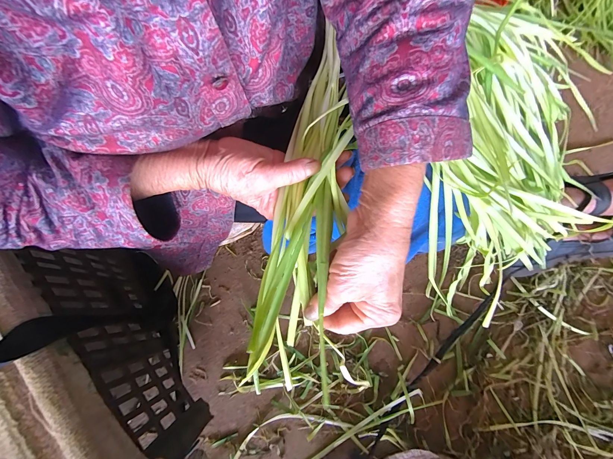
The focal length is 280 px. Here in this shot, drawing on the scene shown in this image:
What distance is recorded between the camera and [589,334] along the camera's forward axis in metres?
0.523

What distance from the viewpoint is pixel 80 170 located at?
0.204 m

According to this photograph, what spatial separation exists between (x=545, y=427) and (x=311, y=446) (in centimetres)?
40.5

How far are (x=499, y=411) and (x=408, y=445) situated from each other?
6.76 inches

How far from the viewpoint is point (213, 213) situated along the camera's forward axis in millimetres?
308

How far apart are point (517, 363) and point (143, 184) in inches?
26.04

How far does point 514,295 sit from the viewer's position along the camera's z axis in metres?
0.547

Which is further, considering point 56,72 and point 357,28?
point 357,28

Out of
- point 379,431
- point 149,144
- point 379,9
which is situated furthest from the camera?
point 379,431

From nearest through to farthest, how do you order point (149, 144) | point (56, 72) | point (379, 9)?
point (56, 72) < point (379, 9) < point (149, 144)

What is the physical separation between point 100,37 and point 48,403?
277 mm

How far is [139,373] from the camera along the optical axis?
0.364 meters

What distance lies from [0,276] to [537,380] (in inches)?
30.53

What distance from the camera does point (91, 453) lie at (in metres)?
0.222

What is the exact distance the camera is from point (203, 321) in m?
0.522

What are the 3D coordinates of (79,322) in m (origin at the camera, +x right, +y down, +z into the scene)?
(-0.264, 0.108, 0.321)

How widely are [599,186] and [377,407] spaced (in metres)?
0.521

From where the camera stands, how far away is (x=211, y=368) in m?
0.501

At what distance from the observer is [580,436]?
18.52 inches

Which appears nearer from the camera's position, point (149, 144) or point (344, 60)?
point (149, 144)

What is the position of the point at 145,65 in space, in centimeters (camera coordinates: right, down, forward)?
(-8.9, -9.1, 15.3)

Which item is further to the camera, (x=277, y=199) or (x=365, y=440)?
(x=365, y=440)

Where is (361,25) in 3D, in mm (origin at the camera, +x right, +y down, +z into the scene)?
(38, -143, 193)
